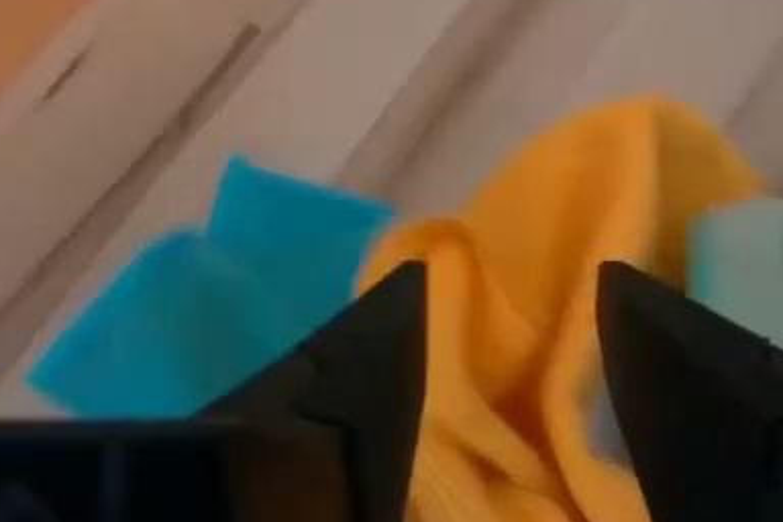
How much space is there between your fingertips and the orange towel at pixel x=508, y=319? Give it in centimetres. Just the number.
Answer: 5.8
